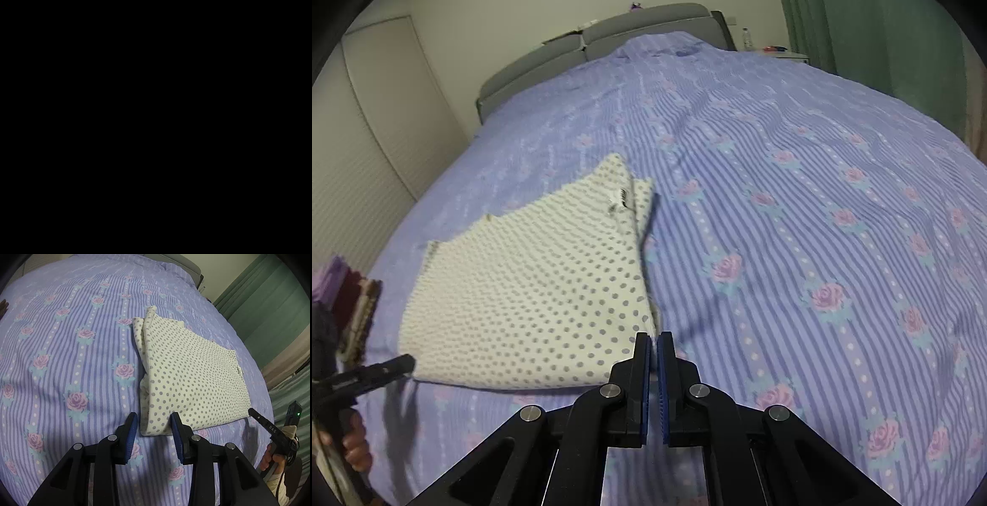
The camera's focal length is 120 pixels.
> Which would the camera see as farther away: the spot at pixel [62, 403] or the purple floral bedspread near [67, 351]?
the purple floral bedspread near [67, 351]
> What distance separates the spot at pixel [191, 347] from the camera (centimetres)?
roughly 19.4 centimeters
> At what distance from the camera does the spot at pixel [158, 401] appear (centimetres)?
roughly 11.2 centimeters
